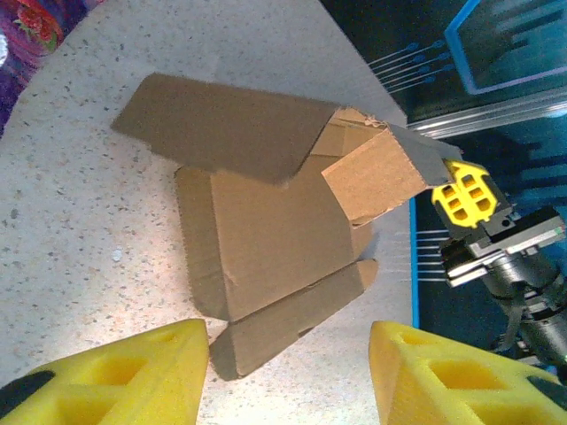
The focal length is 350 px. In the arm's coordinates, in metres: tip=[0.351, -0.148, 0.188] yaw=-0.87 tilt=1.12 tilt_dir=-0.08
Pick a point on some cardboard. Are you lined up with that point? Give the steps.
Cardboard: pixel (286, 177)
Spot straight below the gripper: (35, 311)
Gap right in the picture ≈ 0.047 m
Gap up in the picture ≈ 0.065 m
Picture right, in the arm's axes = (cos(yaw), sin(yaw)) = (cos(-0.87), sin(-0.87)) = (0.645, -0.764)
Picture up, in the arm's axes = (-sin(yaw), cos(yaw)) = (0.764, 0.645)
Move = gap right × picture right + gap up × picture up = 0.047 × (0.645, -0.764) + 0.065 × (0.764, 0.645) = (0.080, 0.006) m
Goal = tip + move = (0.351, -0.148) + (0.080, 0.006) = (0.431, -0.142) m
Length of the move = √(0.080² + 0.006²) = 0.080 m
Lined up (within 0.02 m)? 0.080 ≥ 0.02, so no
